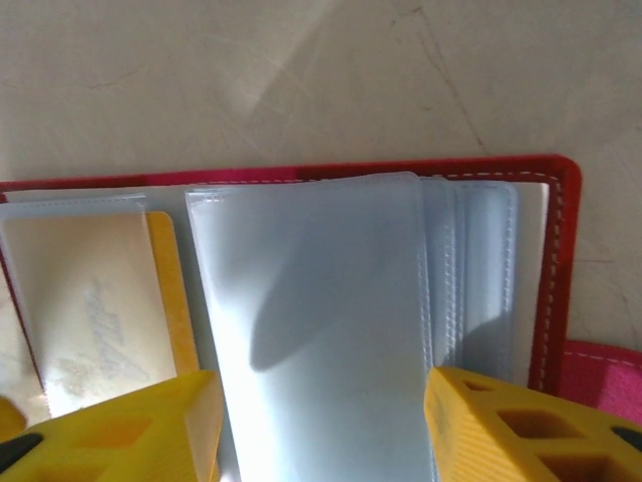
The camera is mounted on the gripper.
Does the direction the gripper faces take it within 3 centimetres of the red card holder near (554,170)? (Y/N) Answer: N
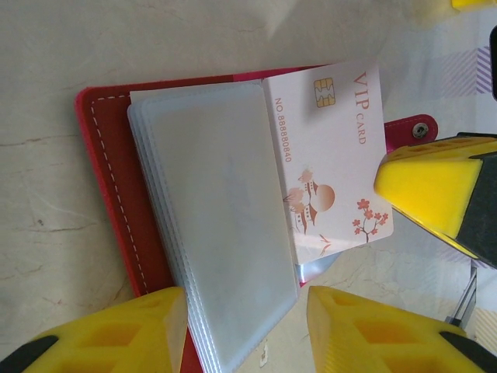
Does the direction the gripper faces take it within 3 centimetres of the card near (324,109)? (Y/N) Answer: N
